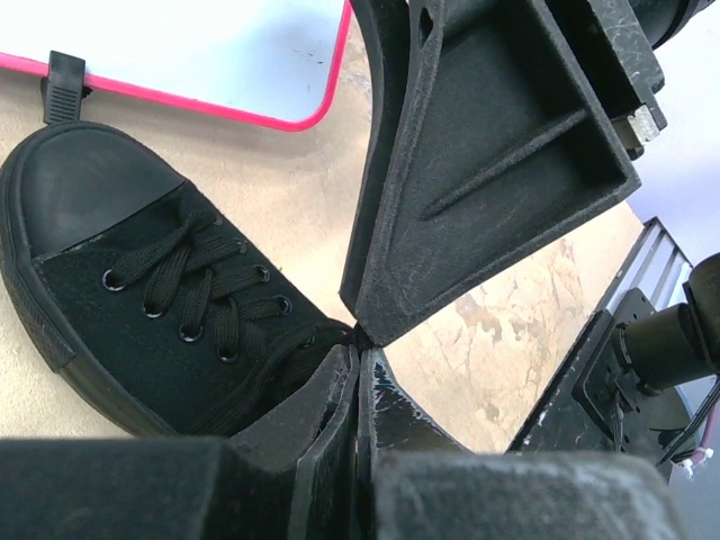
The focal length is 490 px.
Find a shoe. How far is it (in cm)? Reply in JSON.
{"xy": [180, 334], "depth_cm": 18.2}
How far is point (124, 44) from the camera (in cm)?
21.6
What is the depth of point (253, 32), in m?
0.243
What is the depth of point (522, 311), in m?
0.390
